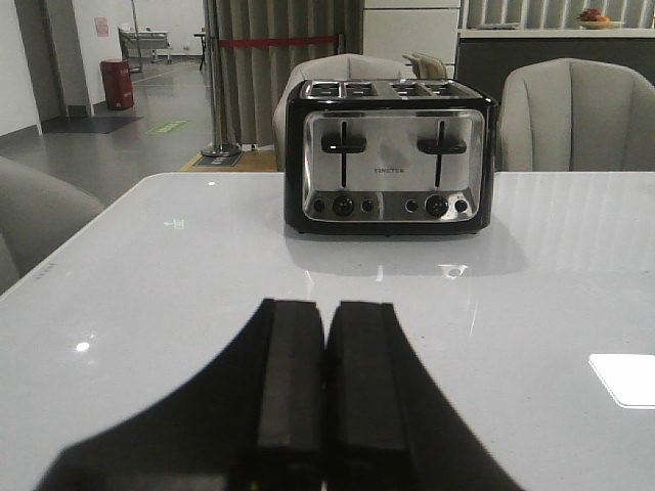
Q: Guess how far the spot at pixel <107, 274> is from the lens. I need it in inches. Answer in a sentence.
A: In this image, the depth of the spot at pixel <107, 274> is roughly 22.0 in.
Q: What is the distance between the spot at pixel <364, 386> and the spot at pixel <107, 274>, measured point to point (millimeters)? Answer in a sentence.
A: Going straight from the spot at pixel <364, 386> to the spot at pixel <107, 274> covers 537 mm.
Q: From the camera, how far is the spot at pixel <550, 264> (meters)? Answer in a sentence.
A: The distance from the camera to the spot at pixel <550, 264> is 0.577 m.
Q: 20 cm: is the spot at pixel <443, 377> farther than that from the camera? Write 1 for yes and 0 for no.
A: 1
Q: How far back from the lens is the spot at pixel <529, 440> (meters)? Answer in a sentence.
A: The range from the camera to the spot at pixel <529, 440> is 0.336 m.
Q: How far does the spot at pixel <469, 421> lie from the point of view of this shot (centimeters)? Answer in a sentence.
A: From the lens, the spot at pixel <469, 421> is about 35.2 cm away.
